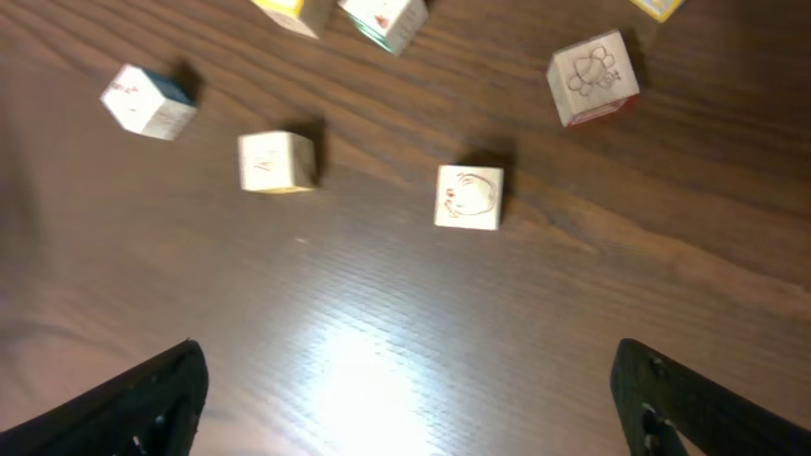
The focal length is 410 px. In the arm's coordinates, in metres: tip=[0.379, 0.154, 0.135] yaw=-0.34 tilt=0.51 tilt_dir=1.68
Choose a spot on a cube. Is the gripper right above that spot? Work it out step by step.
Cube: pixel (145, 99)
Where the gripper would land: (460, 294)
Error right in the picture ~ -0.186 m
Error up in the picture ~ 0.114 m
Picture right, in the arm's axes = (cos(yaw), sin(yaw)) = (cos(-0.34), sin(-0.34)) = (0.943, -0.333)
Picture up, in the arm's axes = (-sin(yaw), cos(yaw)) = (0.333, 0.943)
Move = error right * picture right + error up * picture up = -0.186 * (0.943, -0.333) + 0.114 * (0.333, 0.943) = (-0.137, 0.169) m
Target = tip + move = (0.379, 0.154) + (-0.137, 0.169) = (0.242, 0.323) m
Distance to move = sqrt((-0.137)**2 + 0.169**2) = 0.218 m
Lined up (within 0.02 m)? 0.218 >= 0.02, so no
